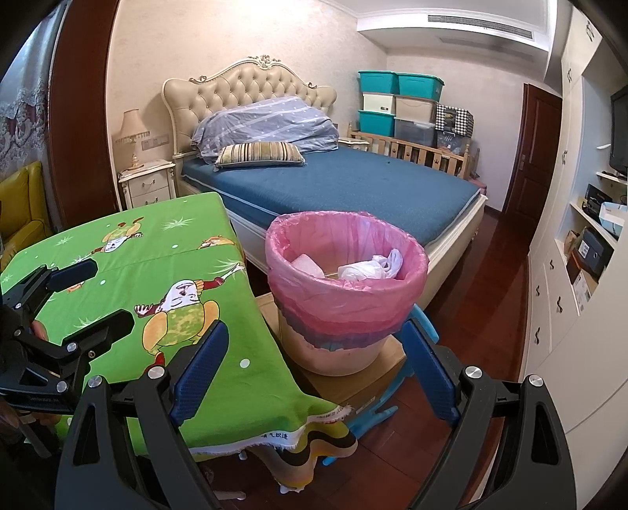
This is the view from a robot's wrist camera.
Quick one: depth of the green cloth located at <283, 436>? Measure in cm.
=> 16.7 centimetres.
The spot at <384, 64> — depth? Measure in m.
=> 2.991 metres.
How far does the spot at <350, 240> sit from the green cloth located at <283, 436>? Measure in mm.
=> 362 millimetres.
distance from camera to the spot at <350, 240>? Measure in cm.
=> 46.1 centimetres.
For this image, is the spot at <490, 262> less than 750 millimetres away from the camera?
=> No.
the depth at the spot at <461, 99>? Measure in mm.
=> 2465 millimetres.
